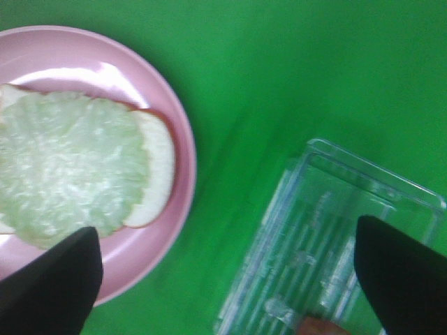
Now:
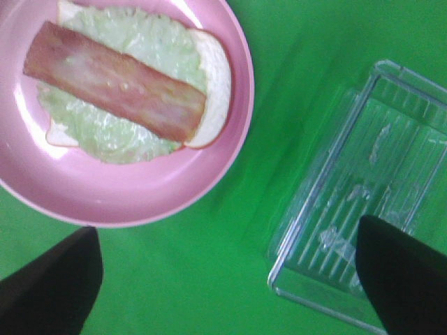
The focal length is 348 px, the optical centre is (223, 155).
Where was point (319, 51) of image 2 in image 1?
[260, 127]
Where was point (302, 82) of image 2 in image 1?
[244, 155]
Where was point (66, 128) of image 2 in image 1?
[2, 215]
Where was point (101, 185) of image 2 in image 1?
hidden
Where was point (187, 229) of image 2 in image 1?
[131, 306]
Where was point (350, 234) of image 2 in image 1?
[294, 300]
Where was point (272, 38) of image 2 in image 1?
[215, 115]
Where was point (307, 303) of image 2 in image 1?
out of view
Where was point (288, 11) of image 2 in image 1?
[230, 90]
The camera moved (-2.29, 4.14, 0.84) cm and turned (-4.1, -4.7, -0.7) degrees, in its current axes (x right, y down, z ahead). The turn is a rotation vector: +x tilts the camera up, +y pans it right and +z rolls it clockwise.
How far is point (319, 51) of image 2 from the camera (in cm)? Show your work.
Same point in image 1: (260, 127)
Lens distortion: small
Corrected for the turn = (260, 127) rotated by (4.1, 4.7, 0.7) degrees = (290, 102)
Parallax in y = 102 - 51 = 51 px
Pixels from centre = 102 - 155 = -53 px
Depth = (focal length * move down - pixels from centre * move ahead) / parallax = (348 * 4.14 - (-53) * 0.84) / 51 = (1440.72 - (-44.52)) / 51 = 1485.24 / 51 = 29.1 cm
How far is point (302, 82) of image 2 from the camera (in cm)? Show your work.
Same point in image 1: (244, 155)
Lens distortion: small
Corrected for the turn = (244, 155) rotated by (4.1, 4.7, 0.7) degrees = (273, 130)
Parallax in y = 130 - 82 = 48 px
Pixels from centre = 130 - 155 = -25 px
Depth = (focal length * move down - pixels from centre * move ahead) / parallax = (348 * 4.14 - (-25) * 0.84) / 48 = (1440.72 - (-21)) / 48 = 1461.72 / 48 = 30.5 cm
